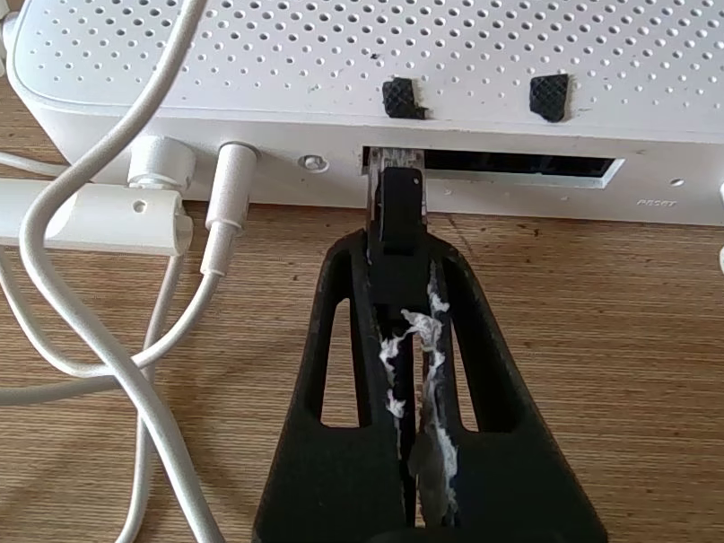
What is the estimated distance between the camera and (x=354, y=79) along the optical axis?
0.390 feet

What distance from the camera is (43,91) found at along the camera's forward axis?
119 mm

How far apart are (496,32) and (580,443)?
0.088m

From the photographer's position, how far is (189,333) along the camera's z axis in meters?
0.133

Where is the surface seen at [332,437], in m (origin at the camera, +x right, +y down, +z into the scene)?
(-0.004, 0.023, 0.080)

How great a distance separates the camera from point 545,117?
0.116 m

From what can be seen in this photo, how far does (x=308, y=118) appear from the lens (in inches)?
4.58

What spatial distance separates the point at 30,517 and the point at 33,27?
10.4 cm

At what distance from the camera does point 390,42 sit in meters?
0.122

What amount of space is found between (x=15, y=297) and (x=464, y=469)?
11.4 centimetres

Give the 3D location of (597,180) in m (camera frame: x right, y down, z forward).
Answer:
(0.053, -0.020, 0.133)

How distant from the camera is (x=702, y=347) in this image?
134 millimetres

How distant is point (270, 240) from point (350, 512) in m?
0.084

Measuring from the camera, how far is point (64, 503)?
0.388 feet

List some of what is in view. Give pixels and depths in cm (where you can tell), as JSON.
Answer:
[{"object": "flat white plastic router", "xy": [450, 46], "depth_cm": 12.2}, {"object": "thick black ethernet cable", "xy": [400, 216]}]
